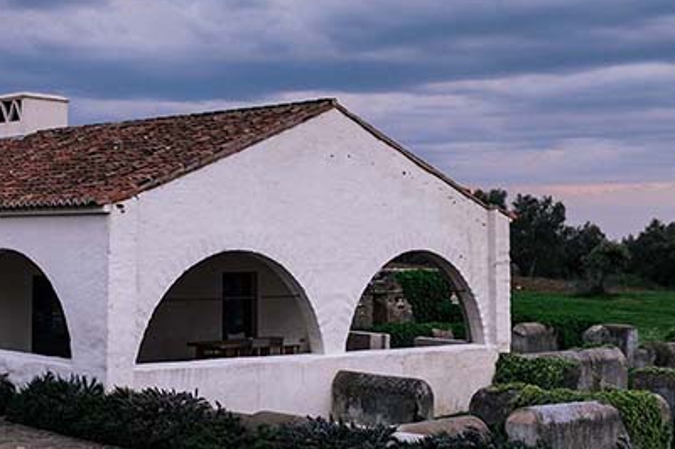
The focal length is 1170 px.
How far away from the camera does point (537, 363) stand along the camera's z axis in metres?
21.0

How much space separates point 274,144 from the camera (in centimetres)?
1795

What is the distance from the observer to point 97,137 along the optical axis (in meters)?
20.8

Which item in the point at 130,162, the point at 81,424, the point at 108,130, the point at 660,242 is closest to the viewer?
the point at 81,424

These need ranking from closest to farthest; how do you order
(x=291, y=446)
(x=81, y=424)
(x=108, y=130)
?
(x=291, y=446) → (x=81, y=424) → (x=108, y=130)

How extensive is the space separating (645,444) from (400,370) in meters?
5.26

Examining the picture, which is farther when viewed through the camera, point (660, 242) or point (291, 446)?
point (660, 242)

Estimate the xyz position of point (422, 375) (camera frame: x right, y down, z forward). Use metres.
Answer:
(1.46, 2.59, 20.19)

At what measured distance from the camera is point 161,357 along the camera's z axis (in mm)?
22707

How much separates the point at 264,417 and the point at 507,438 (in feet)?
10.1

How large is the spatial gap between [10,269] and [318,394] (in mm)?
6732

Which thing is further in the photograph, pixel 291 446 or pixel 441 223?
pixel 441 223

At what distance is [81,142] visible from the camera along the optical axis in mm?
20710

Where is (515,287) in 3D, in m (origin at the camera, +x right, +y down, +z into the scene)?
(7.57, 2.69, 50.19)

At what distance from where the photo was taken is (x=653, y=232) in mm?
58097

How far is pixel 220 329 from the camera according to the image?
2302 centimetres

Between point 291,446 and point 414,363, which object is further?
point 414,363

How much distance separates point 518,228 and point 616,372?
40326mm

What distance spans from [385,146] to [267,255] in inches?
126

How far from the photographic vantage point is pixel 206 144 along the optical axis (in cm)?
1818

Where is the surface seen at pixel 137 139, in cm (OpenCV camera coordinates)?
(-345, -147, 1992)

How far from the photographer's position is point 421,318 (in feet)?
120

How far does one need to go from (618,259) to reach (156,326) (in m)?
28.6
